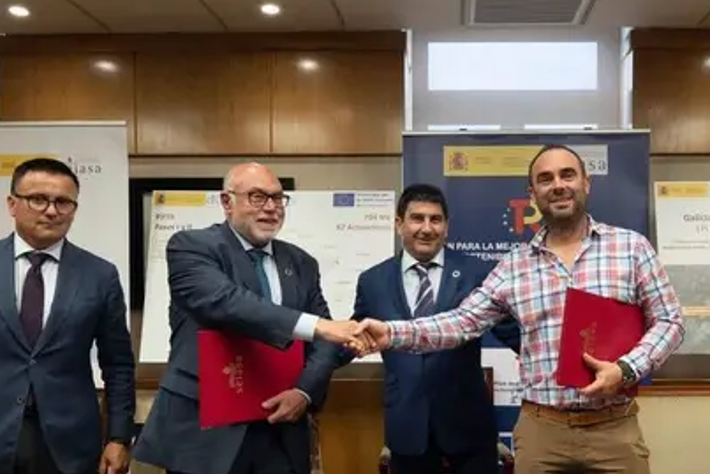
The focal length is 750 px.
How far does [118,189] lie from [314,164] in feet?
3.57

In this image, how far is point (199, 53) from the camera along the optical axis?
4722 millimetres

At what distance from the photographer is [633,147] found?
4011 mm

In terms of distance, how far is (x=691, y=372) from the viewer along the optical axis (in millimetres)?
4248

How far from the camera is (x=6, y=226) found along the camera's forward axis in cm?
462

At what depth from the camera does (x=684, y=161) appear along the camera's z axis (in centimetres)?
435

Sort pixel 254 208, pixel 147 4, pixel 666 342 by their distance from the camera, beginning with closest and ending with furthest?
pixel 666 342 → pixel 254 208 → pixel 147 4

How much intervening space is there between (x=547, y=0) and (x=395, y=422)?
2.43 m

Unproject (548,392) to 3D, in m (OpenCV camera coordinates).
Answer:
(0.55, 0.44, 2.06)

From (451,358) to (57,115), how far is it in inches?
127

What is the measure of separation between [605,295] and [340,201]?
2.52m

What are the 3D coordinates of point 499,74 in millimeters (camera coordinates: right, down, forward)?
(931, -1017, 4803)

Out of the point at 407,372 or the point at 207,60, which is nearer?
the point at 407,372

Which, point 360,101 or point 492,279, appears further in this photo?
point 360,101

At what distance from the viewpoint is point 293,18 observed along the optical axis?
14.5 ft

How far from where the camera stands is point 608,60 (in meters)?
4.69

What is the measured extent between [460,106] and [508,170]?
88 centimetres

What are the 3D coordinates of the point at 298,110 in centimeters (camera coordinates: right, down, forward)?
(-30, -73, 462)

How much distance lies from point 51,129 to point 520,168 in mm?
2607

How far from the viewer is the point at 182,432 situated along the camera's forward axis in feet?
7.21

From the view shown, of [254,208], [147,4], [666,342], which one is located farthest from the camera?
[147,4]

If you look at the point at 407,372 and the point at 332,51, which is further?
the point at 332,51

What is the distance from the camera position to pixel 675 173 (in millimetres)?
4368
